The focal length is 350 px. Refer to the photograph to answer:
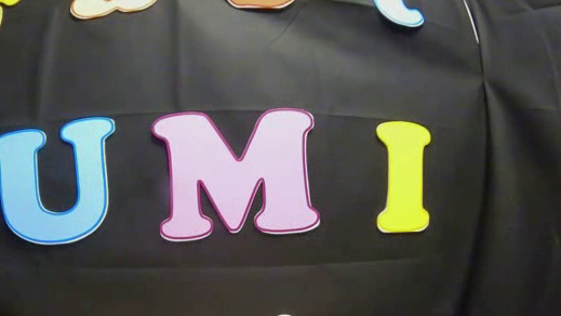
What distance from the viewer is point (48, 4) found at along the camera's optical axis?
2.550 feet

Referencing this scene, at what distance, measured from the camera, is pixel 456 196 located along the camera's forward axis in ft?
2.880

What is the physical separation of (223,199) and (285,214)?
0.144 m

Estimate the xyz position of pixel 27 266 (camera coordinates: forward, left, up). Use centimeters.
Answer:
(65.9, 60.9, -27.6)

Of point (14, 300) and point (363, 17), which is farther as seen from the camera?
point (363, 17)

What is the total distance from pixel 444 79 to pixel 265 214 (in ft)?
2.215

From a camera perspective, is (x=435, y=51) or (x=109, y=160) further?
(x=435, y=51)

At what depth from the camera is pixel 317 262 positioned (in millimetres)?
778

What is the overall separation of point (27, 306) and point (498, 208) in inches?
51.02

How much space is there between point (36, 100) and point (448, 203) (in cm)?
109.2

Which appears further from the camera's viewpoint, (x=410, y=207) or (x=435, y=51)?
(x=435, y=51)

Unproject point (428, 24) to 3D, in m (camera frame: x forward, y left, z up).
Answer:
(0.946, -0.465, 0.488)

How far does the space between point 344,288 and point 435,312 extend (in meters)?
0.310

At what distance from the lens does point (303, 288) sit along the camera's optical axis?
76.1 centimetres

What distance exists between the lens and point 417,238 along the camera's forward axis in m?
0.838

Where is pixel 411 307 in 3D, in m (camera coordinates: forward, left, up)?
(0.811, -0.365, -0.418)

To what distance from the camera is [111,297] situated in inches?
26.84

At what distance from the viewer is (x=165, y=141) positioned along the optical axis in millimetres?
757

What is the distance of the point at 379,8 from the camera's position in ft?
3.036

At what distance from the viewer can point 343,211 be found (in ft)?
2.649

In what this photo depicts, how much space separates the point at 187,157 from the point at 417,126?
22.87 inches
